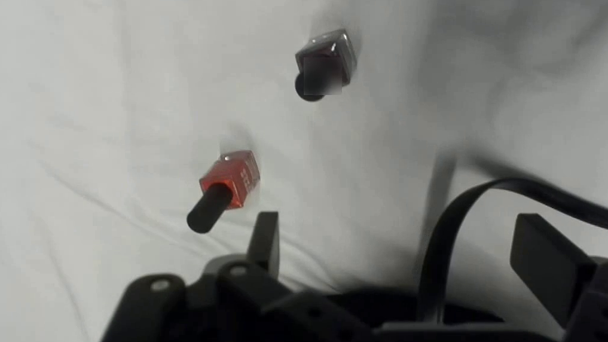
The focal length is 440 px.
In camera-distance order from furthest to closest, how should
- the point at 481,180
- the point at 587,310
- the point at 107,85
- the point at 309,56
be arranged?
the point at 107,85 > the point at 481,180 > the point at 309,56 > the point at 587,310

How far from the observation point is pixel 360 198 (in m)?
0.334

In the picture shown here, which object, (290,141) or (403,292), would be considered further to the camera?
(403,292)

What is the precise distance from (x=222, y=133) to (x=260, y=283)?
0.774ft

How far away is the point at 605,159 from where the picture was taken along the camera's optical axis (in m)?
0.286

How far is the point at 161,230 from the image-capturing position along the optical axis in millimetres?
386

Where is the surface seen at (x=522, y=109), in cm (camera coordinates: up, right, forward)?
(4.0, 14.3, 28.3)

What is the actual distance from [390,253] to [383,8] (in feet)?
0.611

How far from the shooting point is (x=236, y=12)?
29.2 centimetres

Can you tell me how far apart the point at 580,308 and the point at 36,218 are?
0.440 metres

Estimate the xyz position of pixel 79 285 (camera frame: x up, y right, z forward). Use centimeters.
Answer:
(-11.2, -21.9, 43.7)

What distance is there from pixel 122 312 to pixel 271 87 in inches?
9.08

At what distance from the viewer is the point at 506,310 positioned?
13.88 inches

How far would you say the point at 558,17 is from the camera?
25.6cm

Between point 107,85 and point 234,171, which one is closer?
point 234,171

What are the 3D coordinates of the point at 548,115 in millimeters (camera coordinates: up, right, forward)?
(36, 159, 281)

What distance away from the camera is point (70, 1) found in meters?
0.311

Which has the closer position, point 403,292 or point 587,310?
point 587,310

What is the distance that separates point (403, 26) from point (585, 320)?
22.3cm

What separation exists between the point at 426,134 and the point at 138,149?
8.79 inches

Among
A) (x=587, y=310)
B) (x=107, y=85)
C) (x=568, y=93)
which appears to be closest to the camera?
(x=587, y=310)

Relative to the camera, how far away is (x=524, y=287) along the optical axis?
13.42 inches

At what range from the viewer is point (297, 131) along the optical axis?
1.054 ft
